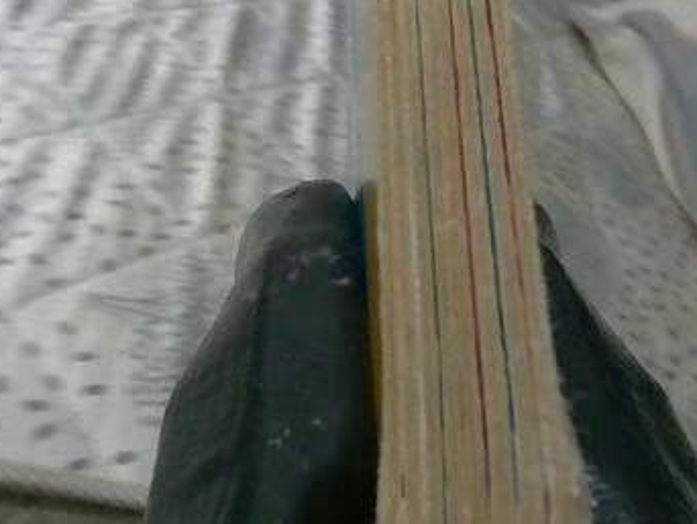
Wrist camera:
1. Tell me the distance between the camera and the surface at (510, 194). Measure in inches. No need to be exact. Digits only.
3
2. Distance, the surface at (394, 412) to the surface at (663, 404) (inches)? No need to be exact. Digits only.
1
3. camera to the surface at (396, 170) distance pls
Measure in inches. No need to be exact. Digits only.
3
4. What's the additional depth of the surface at (43, 170) compared with the surface at (394, 412) (inches)? No need to be exact. Digits only.
14
5. Which of these two is further from the camera: the surface at (604, 100), the surface at (23, 41)?
surface at (604, 100)
6. i need the depth for the surface at (663, 404)
Measure in inches. No need to be exact. Digits only.
3
7. What is the Euclidean distance between the surface at (396, 170) and the surface at (43, 170) (inches)? No need to be exact. Digits only.
15
